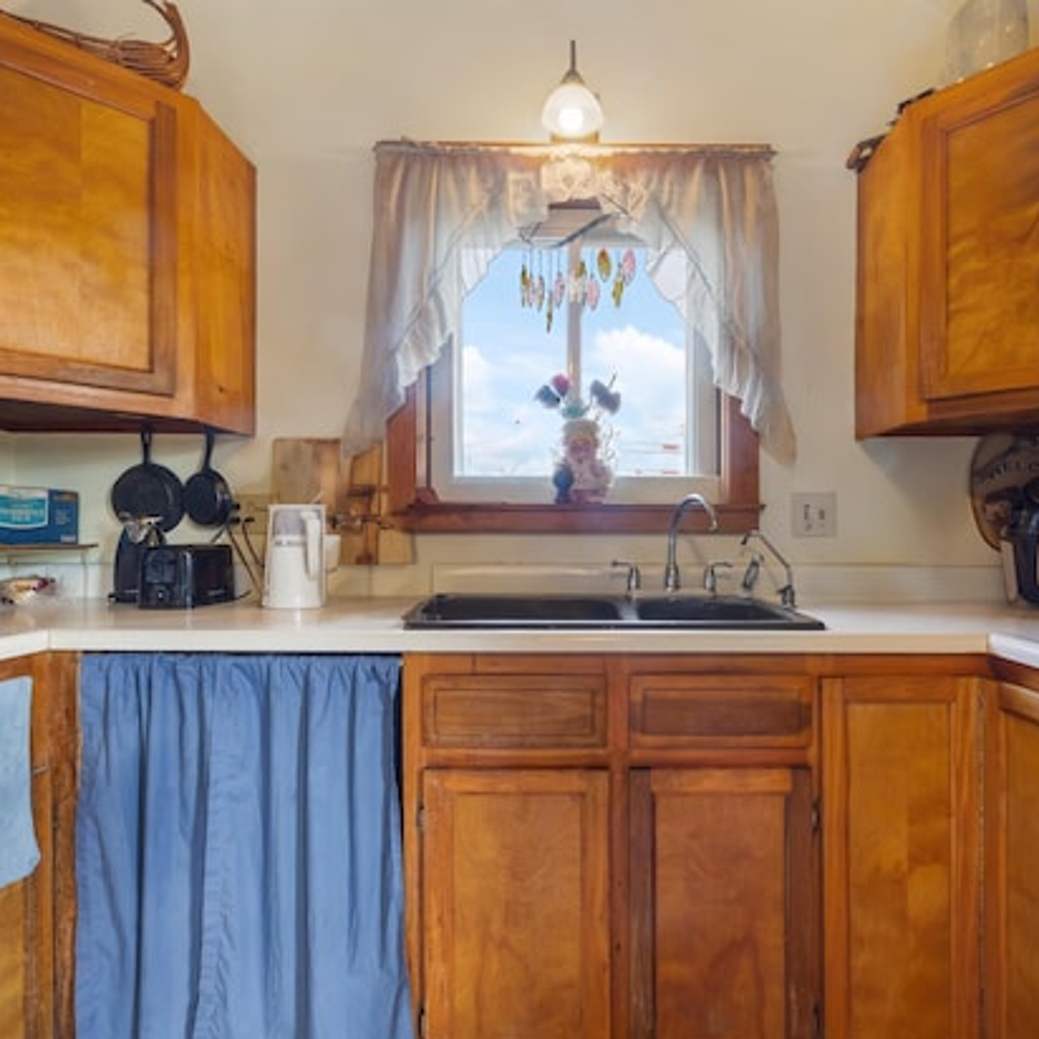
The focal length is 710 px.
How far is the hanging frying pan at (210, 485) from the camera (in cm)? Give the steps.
Edges: (205, 434), (230, 520)
True size ≈ 23.4 cm
Size in pixels = sqrt((230 - 205)^2 + (520 - 434)^2) = 90 px
Depth = focal length * true size / size in pixels = 710 * 23.4 / 90 = 184.6 cm
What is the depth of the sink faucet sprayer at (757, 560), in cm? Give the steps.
Edges: (749, 531), (794, 609)
True size ≈ 22.7 cm
Size in pixels = sqrt((794 - 749)^2 + (609 - 531)^2) = 90 px
Depth = focal length * true size / size in pixels = 710 * 22.7 / 90 = 179.1 cm
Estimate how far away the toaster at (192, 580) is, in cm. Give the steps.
Edges: (138, 575), (235, 576)
True size ≈ 22.0 cm
Size in pixels = sqrt((235 - 138)^2 + (576 - 575)^2) = 97 px
Depth = focal length * true size / size in pixels = 710 * 22.0 / 97 = 161.0 cm
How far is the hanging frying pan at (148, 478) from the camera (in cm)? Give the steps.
Edges: (149, 428), (149, 524)
True size ≈ 24.8 cm
Size in pixels = 524 - 428 = 96 px
Depth = focal length * true size / size in pixels = 710 * 24.8 / 96 = 183.4 cm
